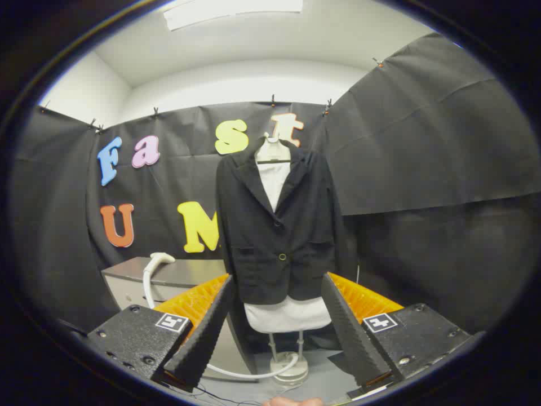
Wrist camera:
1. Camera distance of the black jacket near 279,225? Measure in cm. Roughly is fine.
approximately 56 centimeters
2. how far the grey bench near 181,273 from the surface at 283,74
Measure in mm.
approximately 1523 millimeters
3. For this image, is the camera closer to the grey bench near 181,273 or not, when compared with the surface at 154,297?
no
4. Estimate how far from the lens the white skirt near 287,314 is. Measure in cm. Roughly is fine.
approximately 49 centimeters
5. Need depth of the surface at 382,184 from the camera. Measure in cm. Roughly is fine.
approximately 60 centimeters
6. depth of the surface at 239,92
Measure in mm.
approximately 958 millimeters
